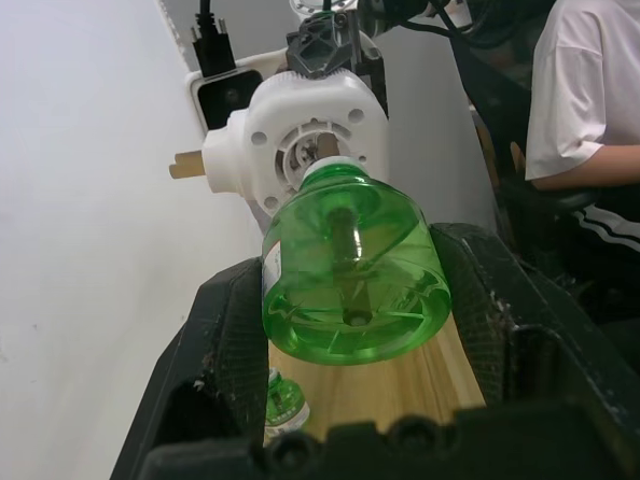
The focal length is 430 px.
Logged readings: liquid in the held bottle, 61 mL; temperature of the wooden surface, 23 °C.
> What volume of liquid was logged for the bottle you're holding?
61 mL
> Find the depth of the white shirt at (601, 108). Report lengths in centimetres. Digits only.
74.2
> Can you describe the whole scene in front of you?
A dark gripper is around a translucent green bottle of liquid, which is next to a round white plastic device with a power strip and a black plug behind it. Another, smaller-looking green bottle sits lower down near a wood-grained surface. There is a pale wall on the left and part of a person in a white short-sleeved top on the right.
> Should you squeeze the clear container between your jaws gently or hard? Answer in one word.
Gently
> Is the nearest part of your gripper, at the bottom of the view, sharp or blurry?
Rather blurry
